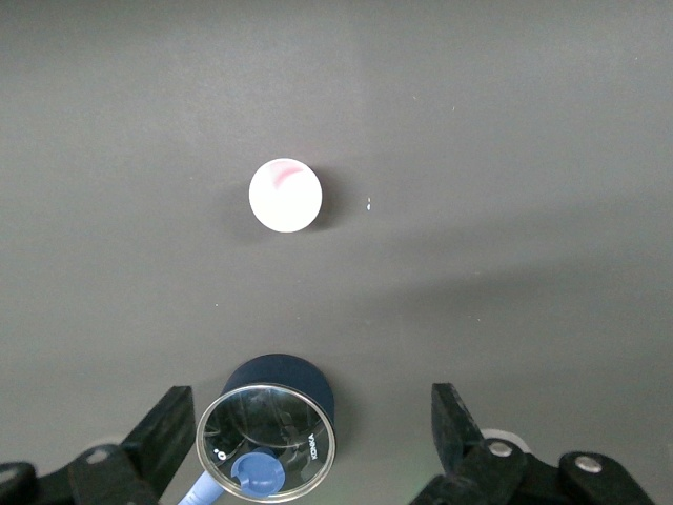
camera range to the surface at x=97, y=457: 4.1 in.
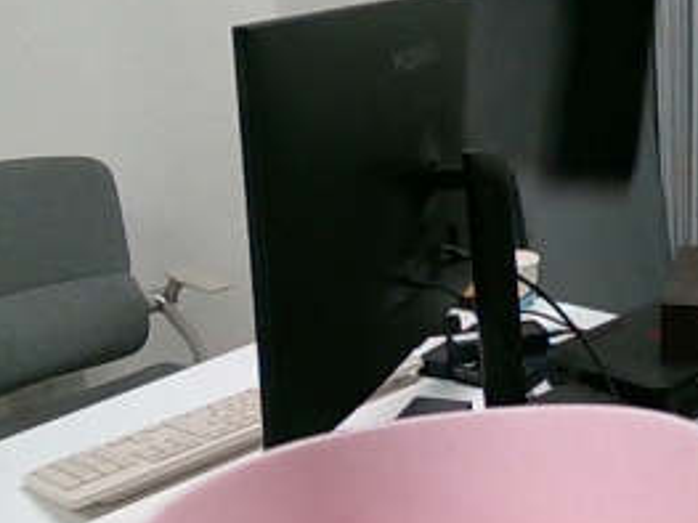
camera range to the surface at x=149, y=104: 100.1 in.
